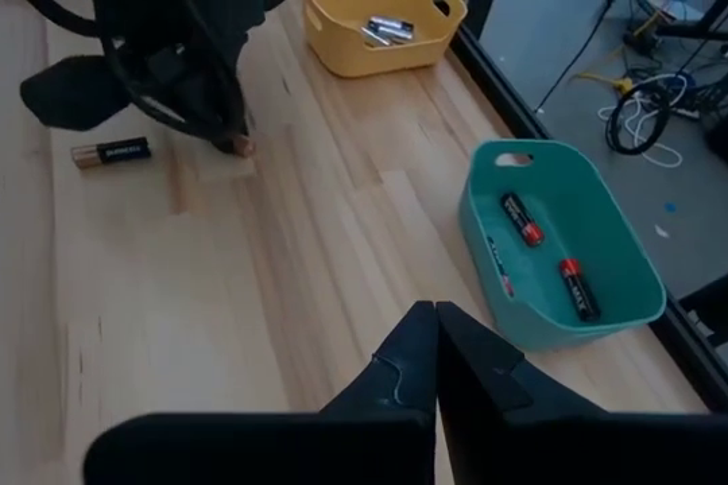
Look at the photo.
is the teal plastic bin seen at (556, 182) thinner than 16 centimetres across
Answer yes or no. yes
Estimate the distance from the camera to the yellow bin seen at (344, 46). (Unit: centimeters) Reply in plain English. Maybe 39.7 centimetres.
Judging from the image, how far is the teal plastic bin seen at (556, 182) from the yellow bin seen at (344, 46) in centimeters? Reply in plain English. Just about 22.3 centimetres.
